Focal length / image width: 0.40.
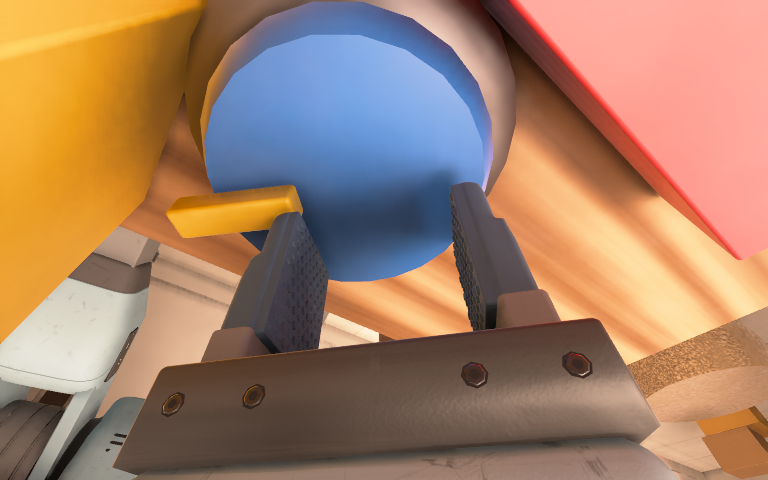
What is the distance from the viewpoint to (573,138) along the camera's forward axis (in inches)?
7.10

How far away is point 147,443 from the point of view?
2.42 inches

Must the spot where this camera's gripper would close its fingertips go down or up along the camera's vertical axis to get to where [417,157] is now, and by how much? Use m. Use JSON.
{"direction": "up", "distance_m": 0.029}

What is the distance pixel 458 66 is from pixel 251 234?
109 mm

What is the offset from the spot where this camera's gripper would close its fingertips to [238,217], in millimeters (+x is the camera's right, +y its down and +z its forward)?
(-56, -7, -6)

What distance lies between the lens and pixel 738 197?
0.135m

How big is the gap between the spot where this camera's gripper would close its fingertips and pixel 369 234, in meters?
0.016

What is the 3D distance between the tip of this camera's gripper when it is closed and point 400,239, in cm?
1.9

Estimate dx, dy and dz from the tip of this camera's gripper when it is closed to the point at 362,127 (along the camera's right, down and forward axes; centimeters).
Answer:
(-0.7, -3.8, -1.7)

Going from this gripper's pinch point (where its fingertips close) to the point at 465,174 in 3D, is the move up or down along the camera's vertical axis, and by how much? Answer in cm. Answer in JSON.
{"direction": "up", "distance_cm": 2.4}

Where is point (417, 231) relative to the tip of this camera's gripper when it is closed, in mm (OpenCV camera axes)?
(16, -2, 14)

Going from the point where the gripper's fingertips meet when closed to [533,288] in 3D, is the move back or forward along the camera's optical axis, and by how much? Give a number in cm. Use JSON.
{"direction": "back", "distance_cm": 5.4}

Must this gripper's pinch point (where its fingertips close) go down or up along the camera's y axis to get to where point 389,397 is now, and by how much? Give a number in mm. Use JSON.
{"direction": "down", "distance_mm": 31}

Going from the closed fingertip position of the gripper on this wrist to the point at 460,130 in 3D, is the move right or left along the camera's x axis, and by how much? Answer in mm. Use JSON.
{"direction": "right", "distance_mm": 28}

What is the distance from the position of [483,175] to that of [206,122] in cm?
10.5

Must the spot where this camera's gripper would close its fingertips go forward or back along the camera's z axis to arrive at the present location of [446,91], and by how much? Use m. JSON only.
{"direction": "back", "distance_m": 0.025}

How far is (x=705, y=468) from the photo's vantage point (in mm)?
3228

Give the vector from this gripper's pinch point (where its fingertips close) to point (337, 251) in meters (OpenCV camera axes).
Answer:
(-0.021, 0.008, 0.022)

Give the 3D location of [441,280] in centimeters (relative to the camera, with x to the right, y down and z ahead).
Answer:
(4.6, 3.2, 25.6)

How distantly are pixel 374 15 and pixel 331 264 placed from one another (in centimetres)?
10.3
